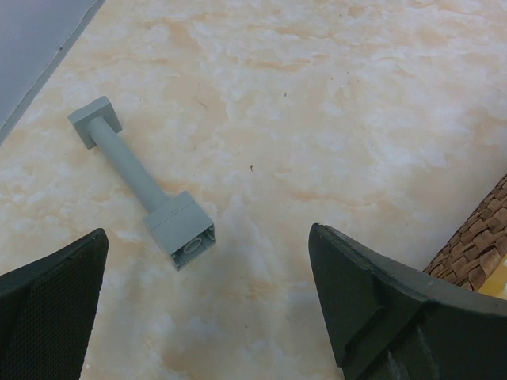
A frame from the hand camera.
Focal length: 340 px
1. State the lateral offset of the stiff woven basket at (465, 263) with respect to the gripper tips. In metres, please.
0.109 to the right
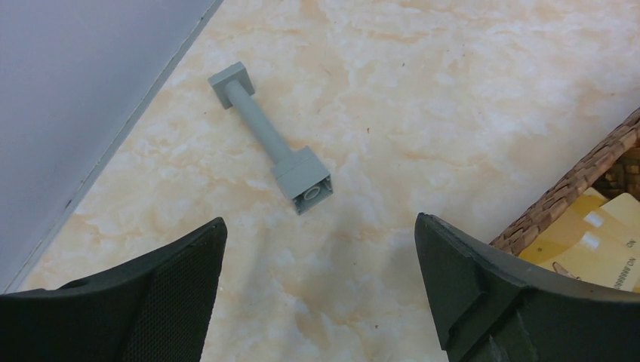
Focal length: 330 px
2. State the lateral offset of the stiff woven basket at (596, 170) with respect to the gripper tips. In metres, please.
0.128 to the right
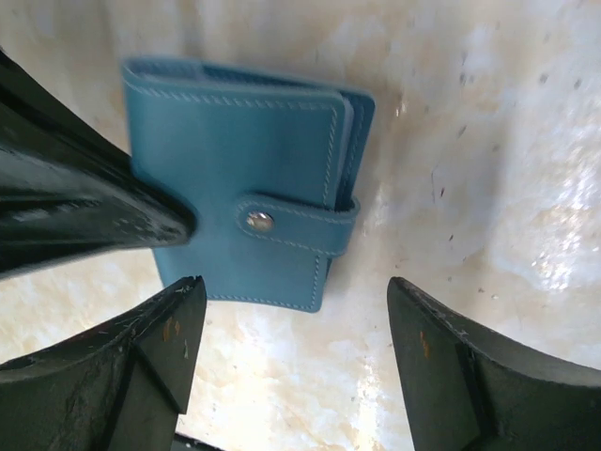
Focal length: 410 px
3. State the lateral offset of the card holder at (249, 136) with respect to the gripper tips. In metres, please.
0.014 to the left
